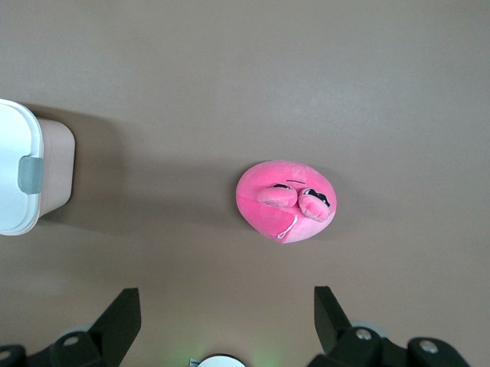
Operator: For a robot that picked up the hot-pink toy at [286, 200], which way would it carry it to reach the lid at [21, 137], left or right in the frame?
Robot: Left.
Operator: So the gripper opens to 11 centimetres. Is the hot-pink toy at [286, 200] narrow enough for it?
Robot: No.
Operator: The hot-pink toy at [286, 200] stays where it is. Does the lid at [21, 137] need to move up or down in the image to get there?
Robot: Down.
